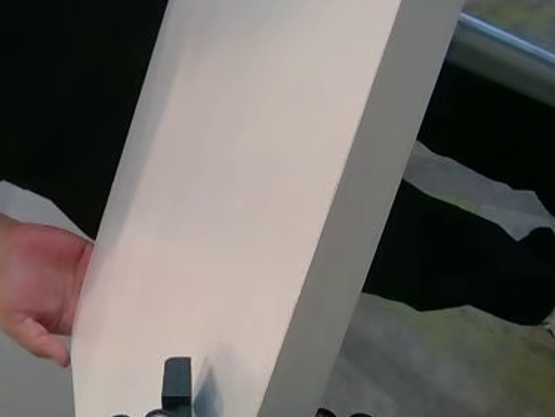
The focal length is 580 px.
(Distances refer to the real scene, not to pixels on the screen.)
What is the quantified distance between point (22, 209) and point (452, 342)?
96.5cm

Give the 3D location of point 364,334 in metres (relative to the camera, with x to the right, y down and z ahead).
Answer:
(0.208, 0.307, 1.433)

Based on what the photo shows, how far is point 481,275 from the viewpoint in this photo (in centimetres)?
79.7

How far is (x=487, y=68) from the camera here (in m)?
0.376

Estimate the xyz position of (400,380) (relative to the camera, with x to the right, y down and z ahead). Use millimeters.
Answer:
(263, 374, 1287)

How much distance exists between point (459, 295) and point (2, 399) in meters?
1.102

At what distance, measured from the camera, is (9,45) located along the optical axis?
459mm

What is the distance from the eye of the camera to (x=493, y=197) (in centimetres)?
119.5

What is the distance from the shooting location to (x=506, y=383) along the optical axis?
106.0 cm

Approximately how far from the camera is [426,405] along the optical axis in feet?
3.934

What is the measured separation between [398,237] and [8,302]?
47.0 cm

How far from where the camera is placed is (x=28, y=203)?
1.271m

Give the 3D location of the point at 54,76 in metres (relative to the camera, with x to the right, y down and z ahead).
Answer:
(-0.195, -0.116, 0.490)

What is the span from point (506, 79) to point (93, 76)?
33.3cm

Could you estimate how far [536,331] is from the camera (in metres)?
1.045

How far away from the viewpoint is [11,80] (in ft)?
1.560

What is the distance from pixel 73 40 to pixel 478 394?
956 millimetres
